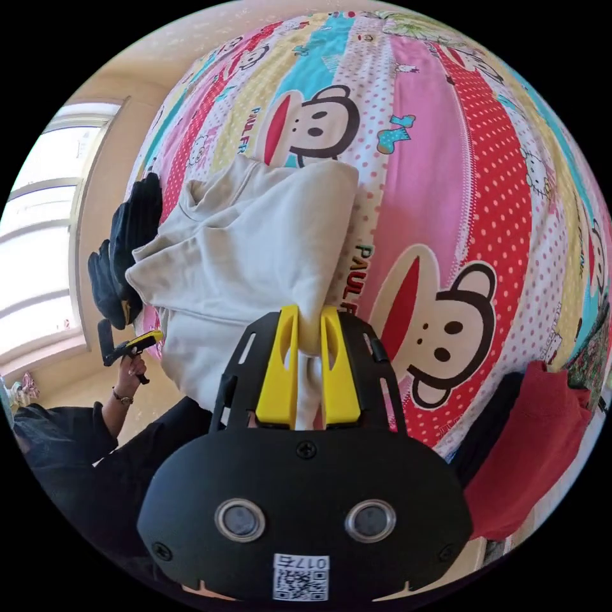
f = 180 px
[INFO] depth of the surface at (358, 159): 8.0 inches
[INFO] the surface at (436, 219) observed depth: 7.1 inches
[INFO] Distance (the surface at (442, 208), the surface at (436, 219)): 0.8 inches
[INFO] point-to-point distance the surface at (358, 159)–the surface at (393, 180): 2.5 inches
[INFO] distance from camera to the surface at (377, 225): 8.5 inches
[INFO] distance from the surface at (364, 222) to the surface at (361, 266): 2.5 inches
